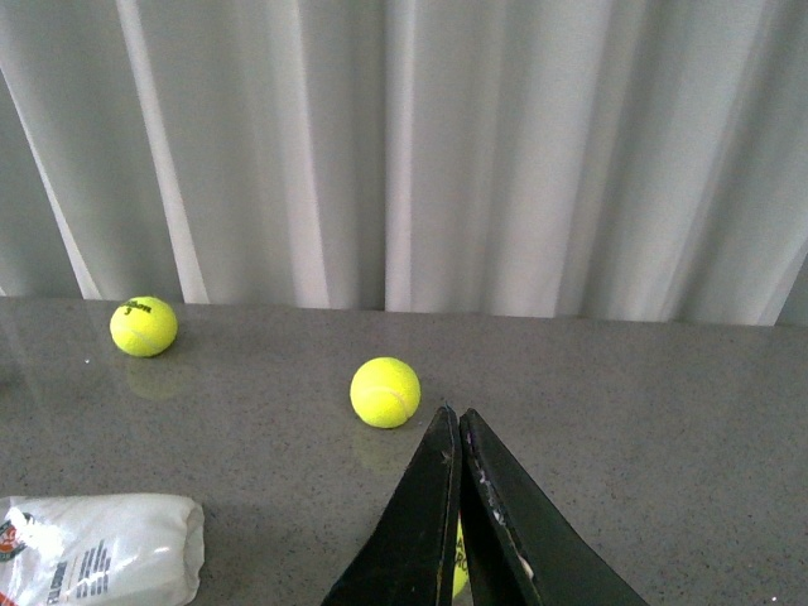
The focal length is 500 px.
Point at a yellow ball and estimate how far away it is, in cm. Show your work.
Position in the image: (385, 388)
Edges: (385, 357), (385, 427)
Apparent size = 427 − 357 = 70 px
Real size ≈ 6.5 cm
Depth = focal length × real size / apparent size = 500 × 6.5 / 70 = 46.4 cm
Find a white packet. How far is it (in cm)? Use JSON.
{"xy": [116, 549], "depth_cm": 31.1}
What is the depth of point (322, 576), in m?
0.361
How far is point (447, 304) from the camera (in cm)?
72.1
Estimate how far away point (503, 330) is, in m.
0.669
